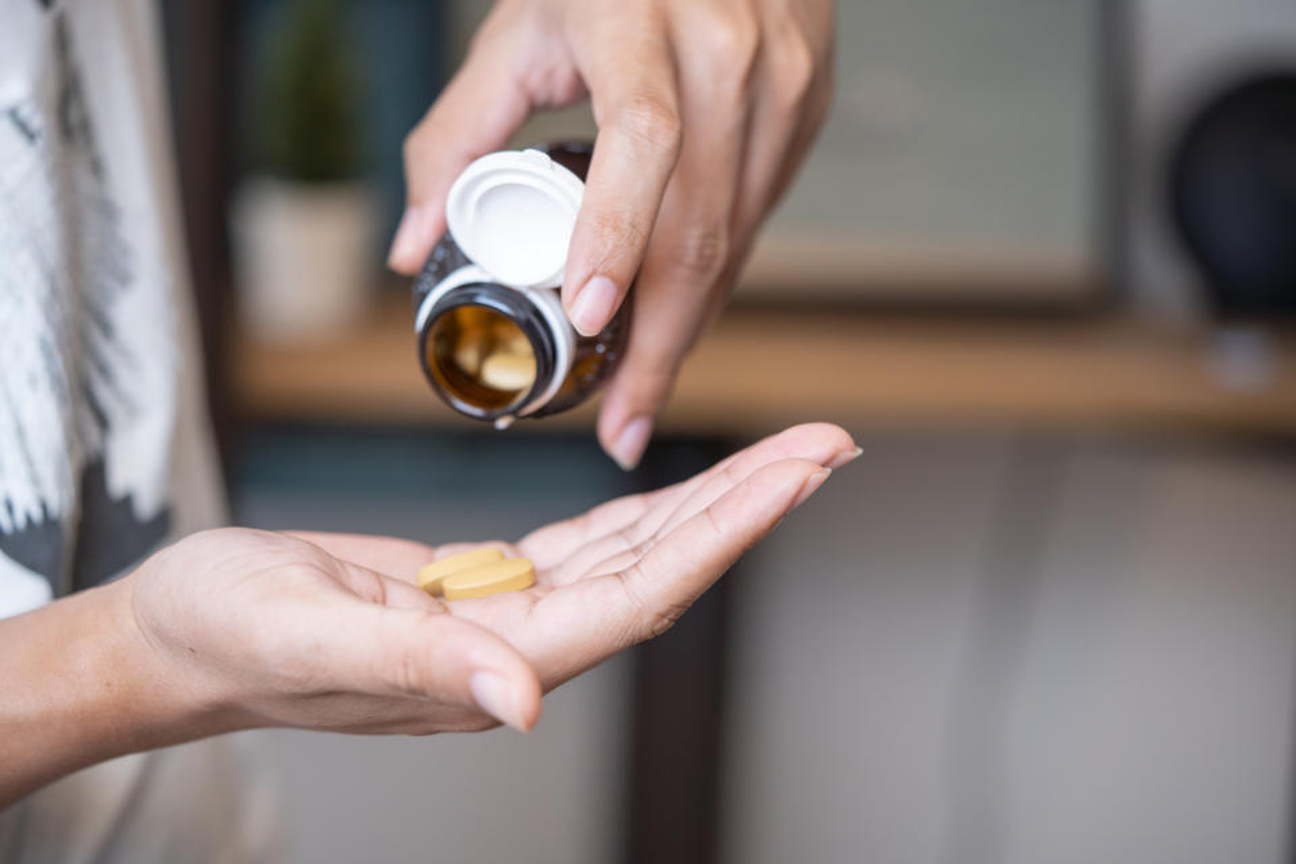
**longest dimension the oval pill at (490, 579)
In cm, please. Return JSON.**
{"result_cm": 2.1}

**Verify: width of the white bottle cap at (516, 216) > 1 centimeter? Return JSON.**
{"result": true}

**8 centimeters: is the amber glass bottle at (510, 292) wider than that? Return JSON.**
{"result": false}

**What depth would a depth sensor at the camera report for the oval pill at (490, 579)? In cm, please. Return JSON.**
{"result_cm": 40.4}

